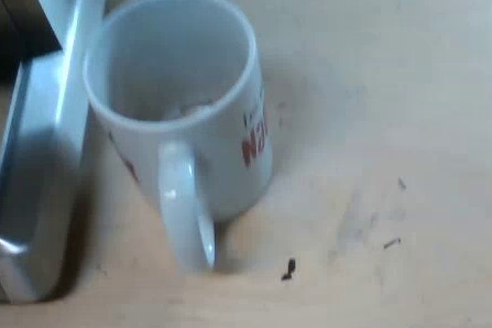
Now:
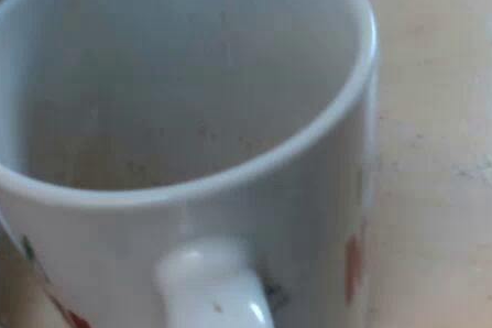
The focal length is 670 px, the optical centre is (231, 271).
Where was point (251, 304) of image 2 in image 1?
[188, 168]
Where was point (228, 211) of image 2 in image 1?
[185, 132]
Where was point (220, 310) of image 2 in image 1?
[177, 169]
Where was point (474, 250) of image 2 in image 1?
[338, 140]
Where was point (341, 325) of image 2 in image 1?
[245, 175]
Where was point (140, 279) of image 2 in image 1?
[153, 151]
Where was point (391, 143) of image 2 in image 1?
[315, 67]
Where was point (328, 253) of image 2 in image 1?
[232, 146]
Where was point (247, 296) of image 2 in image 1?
[187, 165]
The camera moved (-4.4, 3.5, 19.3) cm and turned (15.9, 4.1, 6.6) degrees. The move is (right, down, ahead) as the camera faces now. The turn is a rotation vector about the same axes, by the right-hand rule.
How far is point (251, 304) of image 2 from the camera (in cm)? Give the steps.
In image 1: (188, 168)
Lens distortion: small
With the camera's turn undone = (188, 168) rotated by (-15.9, -4.1, -6.6) degrees = (139, 363)
Shift in x = 139 - 251 = -112 px
Pixels from centre = 139 - 231 = -92 px
Depth = (focal length * move right - pixels from centre * move ahead) / shift = (670 * (-4.4) - (-92) * 19.3) / (-112) = (-2948 - (-1775.6)) / (-112) = -1172.4 / (-112) = 10.5 cm
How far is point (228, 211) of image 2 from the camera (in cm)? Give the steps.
In image 1: (185, 132)
Lens distortion: small
With the camera's turn undone = (185, 132) rotated by (-15.9, -4.1, -6.6) degrees = (133, 328)
Shift in y = 328 - 211 = 117 px
Pixels from centre = 328 - 271 = 57 px
Depth = (focal length * move down - pixels from centre * move ahead) / shift = (670 * 3.5 - 57 * 19.3) / 117 = (2345 - 1100.1) / 117 = 1244.9 / 117 = 10.6 cm
